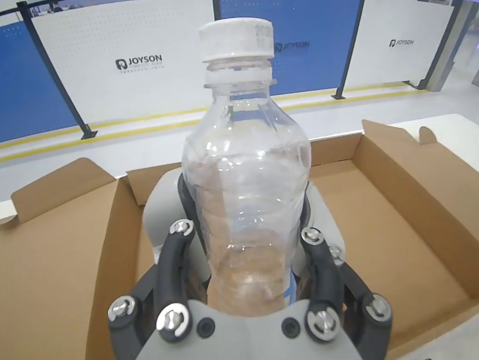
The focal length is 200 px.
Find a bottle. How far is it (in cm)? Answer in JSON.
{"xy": [246, 188], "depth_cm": 9.1}
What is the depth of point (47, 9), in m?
1.43
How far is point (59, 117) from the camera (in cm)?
192.7
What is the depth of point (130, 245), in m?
0.29
